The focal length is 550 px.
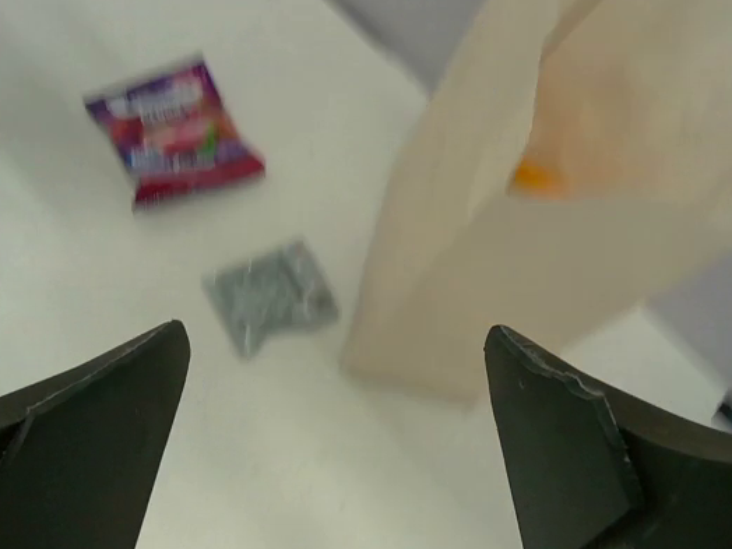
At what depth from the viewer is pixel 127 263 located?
51.1cm

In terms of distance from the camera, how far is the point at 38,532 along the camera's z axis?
7.9cm

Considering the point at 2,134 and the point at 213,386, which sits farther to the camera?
the point at 2,134

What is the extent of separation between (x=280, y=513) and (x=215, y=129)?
0.366m

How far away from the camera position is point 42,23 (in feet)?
2.027

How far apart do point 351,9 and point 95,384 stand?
71.2 centimetres

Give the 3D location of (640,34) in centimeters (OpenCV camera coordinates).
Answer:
(20.6, -18.1, 41.0)

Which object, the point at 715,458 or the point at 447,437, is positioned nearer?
the point at 715,458

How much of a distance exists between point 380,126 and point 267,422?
35.6cm

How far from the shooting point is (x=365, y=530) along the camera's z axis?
0.446 meters

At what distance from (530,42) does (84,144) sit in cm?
46.8

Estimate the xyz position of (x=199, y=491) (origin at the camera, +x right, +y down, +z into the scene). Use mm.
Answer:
(-135, 175, 438)

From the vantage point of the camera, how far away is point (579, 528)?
92 millimetres

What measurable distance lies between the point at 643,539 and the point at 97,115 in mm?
611

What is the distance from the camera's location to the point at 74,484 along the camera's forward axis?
90mm

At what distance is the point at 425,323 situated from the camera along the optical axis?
35.5cm

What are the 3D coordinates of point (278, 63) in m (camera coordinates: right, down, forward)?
(-0.105, -0.252, 0.650)

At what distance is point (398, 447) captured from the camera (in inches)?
18.90

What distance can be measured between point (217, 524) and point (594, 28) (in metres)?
0.489

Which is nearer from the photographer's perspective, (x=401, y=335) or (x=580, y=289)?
(x=580, y=289)

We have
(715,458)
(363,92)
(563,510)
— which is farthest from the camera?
(363,92)

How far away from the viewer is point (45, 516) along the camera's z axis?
8.1 cm

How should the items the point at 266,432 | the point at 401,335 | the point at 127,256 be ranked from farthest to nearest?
the point at 127,256, the point at 266,432, the point at 401,335
